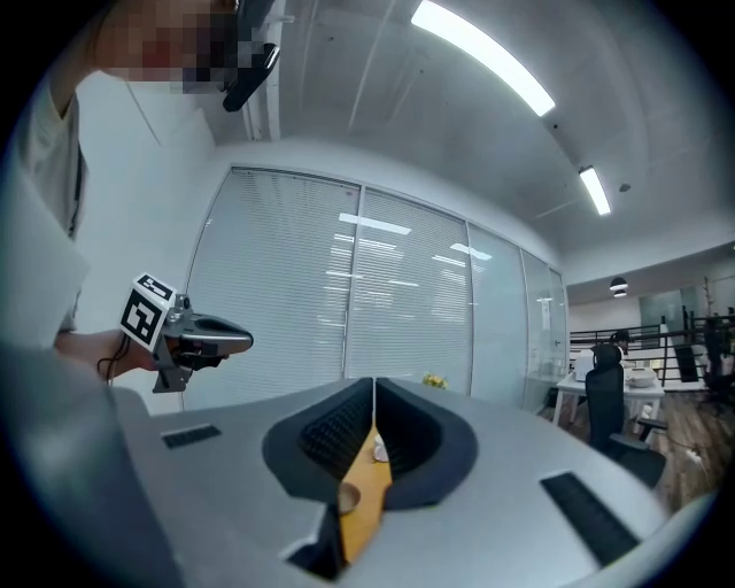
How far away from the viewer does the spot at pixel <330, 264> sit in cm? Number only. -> 112.3
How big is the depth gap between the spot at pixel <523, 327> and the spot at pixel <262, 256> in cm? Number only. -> 73.0
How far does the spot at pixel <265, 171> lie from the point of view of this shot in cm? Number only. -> 105.8
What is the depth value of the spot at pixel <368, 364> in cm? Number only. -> 110.7
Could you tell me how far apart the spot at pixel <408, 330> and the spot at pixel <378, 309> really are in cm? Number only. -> 27.5
